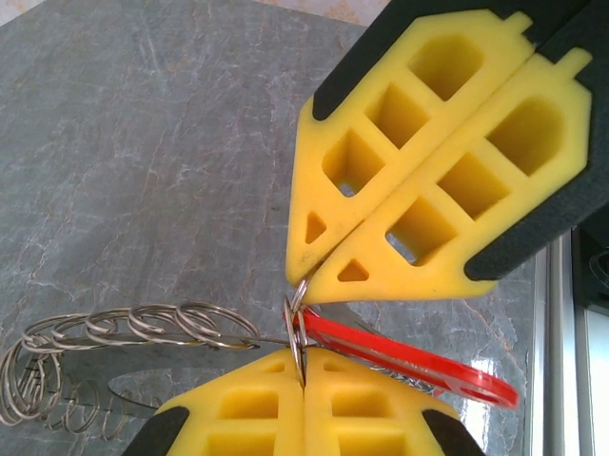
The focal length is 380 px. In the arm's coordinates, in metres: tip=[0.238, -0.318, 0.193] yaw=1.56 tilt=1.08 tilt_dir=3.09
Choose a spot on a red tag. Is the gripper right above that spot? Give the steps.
Red tag: at (409, 358)
Where the gripper would land: (304, 367)
Gap right in the picture: about 0.018 m
Gap up in the picture: about -0.005 m (measured parallel to the ground, though from here the point appears above the landing spot)
Picture right, in the arm's axes = (cos(yaw), sin(yaw)) = (cos(1.56), sin(1.56)) = (0.011, 1.000)
Picture up, in the arm's axes = (-sin(yaw), cos(yaw)) = (-1.000, 0.011)
Move = gap right * picture right + gap up * picture up = 0.018 * (0.011, 1.000) + (-0.005) * (-1.000, 0.011) = (0.005, 0.018) m
Target = tip + move = (0.238, -0.318) + (0.005, 0.018) = (0.243, -0.300) m
Length of the move = sqrt(0.005^2 + 0.018^2) = 0.019 m
Lined up (within 0.02 m)? 0.019 < 0.02, so yes
